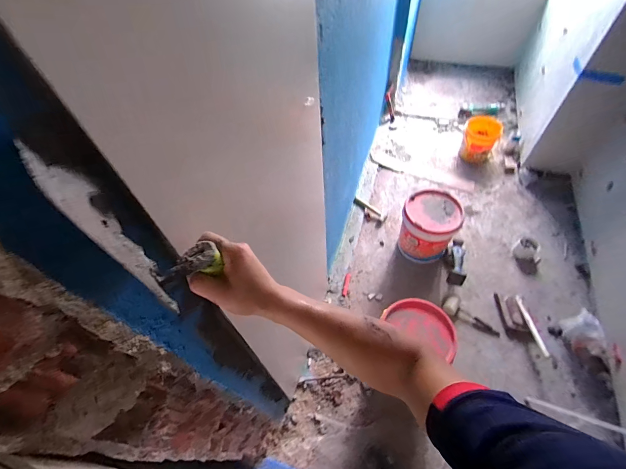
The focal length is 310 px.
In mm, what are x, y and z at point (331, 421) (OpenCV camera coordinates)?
(82, 842, 1402)

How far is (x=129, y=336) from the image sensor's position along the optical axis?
0.376 metres

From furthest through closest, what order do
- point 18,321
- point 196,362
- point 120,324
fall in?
point 196,362 → point 120,324 → point 18,321

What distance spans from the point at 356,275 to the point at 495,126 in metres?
1.379

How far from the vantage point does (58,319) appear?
0.296m

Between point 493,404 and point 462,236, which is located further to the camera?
point 462,236

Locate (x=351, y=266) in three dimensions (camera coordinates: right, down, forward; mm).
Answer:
(230, 192, 1862)

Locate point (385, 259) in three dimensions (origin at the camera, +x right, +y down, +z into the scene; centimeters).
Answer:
(42.1, 14.4, 179.8)

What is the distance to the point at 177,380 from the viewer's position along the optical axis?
1.712 ft

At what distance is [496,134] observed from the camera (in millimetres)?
2065

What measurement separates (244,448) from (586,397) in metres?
1.494

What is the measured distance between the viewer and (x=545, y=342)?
4.990 ft

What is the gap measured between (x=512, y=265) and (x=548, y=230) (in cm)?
36.3

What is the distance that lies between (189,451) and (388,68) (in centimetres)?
236.3

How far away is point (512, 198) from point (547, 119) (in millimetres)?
499

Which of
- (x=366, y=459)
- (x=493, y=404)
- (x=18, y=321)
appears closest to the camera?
(x=18, y=321)

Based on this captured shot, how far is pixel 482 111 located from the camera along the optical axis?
96.53 inches

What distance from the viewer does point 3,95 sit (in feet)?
0.680

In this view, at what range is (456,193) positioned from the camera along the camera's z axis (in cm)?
214.9

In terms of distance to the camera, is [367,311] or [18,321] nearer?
[18,321]

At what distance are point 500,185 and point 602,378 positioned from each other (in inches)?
47.62

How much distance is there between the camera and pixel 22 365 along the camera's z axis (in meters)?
0.274

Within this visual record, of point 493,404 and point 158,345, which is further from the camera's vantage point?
point 158,345
